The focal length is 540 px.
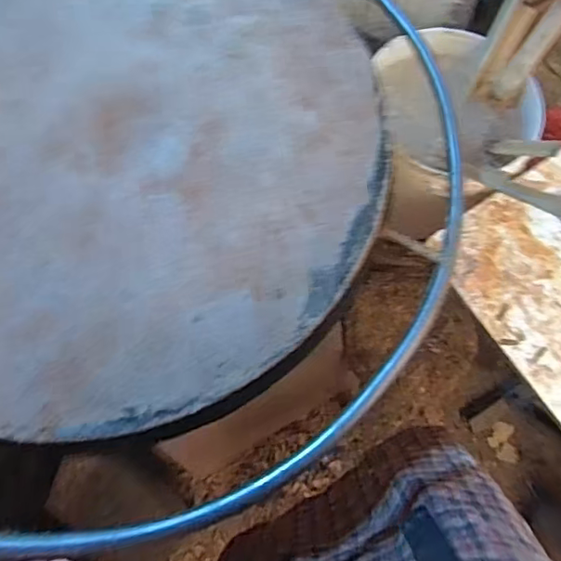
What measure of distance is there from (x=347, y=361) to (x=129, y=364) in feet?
2.293

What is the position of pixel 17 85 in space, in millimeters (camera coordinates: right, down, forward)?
(-307, -227, 598)

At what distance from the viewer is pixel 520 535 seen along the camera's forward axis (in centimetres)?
59.8

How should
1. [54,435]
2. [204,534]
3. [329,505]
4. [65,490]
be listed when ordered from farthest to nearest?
[204,534]
[65,490]
[329,505]
[54,435]

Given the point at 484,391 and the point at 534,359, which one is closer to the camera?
the point at 534,359

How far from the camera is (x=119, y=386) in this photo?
0.533 m

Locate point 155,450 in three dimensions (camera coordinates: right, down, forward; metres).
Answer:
(-0.266, 0.347, 1.259)

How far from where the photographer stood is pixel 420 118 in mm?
875

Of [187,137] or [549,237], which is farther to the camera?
[549,237]

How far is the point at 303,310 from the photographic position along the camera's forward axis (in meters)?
0.546

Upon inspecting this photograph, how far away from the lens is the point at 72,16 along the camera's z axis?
2.065 ft

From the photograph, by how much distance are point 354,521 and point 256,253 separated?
42.2cm

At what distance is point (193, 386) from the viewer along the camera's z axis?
53.4cm

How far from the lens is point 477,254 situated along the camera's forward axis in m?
0.754

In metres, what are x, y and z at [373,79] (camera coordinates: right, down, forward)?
(0.114, -0.245, 0.617)

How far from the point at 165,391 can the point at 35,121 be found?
12.93 inches

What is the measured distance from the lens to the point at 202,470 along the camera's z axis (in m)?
1.302

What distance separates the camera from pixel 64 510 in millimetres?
1167

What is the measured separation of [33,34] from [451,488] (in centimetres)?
73.3

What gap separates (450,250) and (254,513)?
935mm

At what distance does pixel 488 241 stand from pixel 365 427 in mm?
705

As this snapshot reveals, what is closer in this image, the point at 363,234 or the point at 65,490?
the point at 363,234

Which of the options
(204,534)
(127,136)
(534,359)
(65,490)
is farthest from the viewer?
(204,534)
